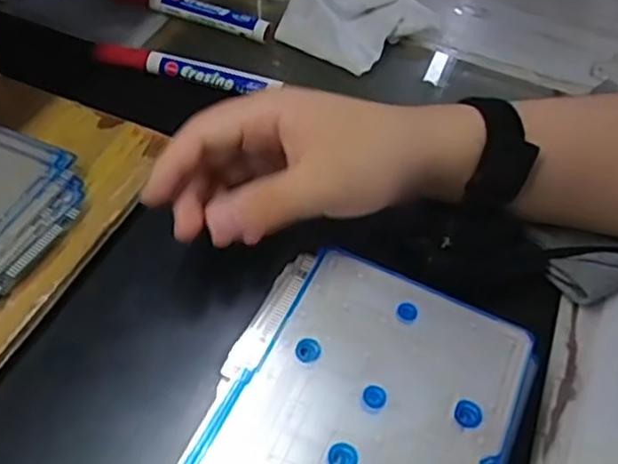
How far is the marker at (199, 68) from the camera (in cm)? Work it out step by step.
Edge pixels: (96, 46), (268, 87)
Real size parallel to the image plane ≈ 12.5 cm
Apparent size = sqrt((268 - 96)^2 + (87 - 46)^2) = 177 px
Focal length ≈ 670 px
Distance = focal length * real size / apparent size = 670 * 12.5 / 177 = 47.3 cm
